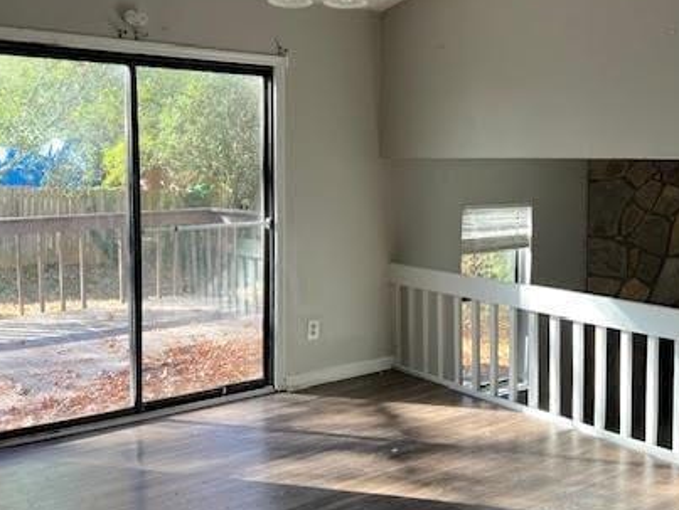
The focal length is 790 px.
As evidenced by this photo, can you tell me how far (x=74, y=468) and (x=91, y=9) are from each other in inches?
89.6

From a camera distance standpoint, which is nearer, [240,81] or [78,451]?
[78,451]

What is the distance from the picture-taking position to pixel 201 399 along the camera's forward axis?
4.64 m

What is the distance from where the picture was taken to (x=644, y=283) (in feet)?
21.4

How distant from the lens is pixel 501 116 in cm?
435

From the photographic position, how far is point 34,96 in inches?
155

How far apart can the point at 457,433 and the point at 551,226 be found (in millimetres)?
2820

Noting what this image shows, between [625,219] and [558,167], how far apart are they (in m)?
0.75

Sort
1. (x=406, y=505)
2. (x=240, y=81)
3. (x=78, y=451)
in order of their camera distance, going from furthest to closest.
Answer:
(x=240, y=81), (x=78, y=451), (x=406, y=505)

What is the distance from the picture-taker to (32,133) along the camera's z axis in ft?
13.0

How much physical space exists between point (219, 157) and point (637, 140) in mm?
2281

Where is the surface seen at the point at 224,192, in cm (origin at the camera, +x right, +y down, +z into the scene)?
(-67, -37, 463)

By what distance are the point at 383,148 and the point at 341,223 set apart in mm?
582

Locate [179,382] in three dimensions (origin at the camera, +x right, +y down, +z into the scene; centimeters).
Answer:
(-93, 74, 460)

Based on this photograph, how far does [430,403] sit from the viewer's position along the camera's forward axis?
468cm

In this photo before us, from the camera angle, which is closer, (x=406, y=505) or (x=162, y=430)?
(x=406, y=505)

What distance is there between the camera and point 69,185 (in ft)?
13.4

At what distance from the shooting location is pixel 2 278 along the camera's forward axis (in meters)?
3.96

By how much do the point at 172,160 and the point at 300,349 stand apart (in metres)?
1.45

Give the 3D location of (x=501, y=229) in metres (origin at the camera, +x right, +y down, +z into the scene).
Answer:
(1.25, -0.20, 6.09)

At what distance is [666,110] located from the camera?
3558 millimetres

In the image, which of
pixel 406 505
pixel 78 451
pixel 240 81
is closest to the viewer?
pixel 406 505
